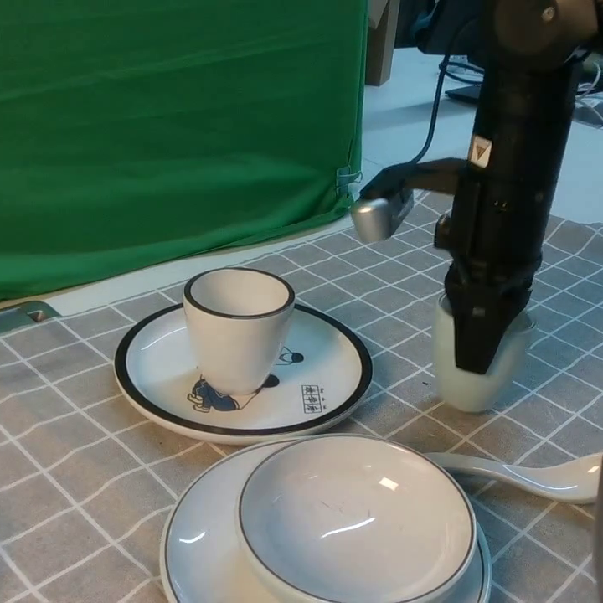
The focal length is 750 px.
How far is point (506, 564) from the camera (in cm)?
45.4
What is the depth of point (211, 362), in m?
0.531
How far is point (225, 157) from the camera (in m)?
0.756
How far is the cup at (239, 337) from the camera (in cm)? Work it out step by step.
Real size ≈ 9.3 cm
Edge pixels: (239, 268), (239, 394)
Size in the image = 394 − 268 = 126 px
Depth = focal length × real size ÷ size in the image = 750 × 9.3 ÷ 126 = 55.4 cm
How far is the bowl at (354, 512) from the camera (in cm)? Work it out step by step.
Real size ≈ 12.6 cm
Edge pixels: (238, 518), (474, 518)
Size in the image = 474 − 238 = 236 px
Depth = focal length × real size ÷ size in the image = 750 × 12.6 ÷ 236 = 40.0 cm
